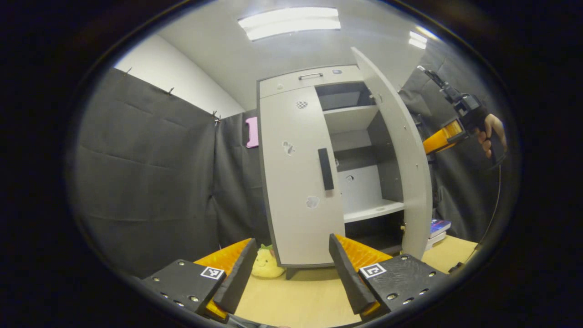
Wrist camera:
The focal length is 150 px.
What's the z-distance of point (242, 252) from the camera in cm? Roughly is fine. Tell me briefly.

Maybe 10 cm.

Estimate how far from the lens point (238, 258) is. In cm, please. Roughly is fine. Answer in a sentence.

The depth is 9 cm.

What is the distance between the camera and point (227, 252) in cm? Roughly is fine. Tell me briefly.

Looks like 10 cm.

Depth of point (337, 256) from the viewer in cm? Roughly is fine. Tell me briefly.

Close to 10 cm.

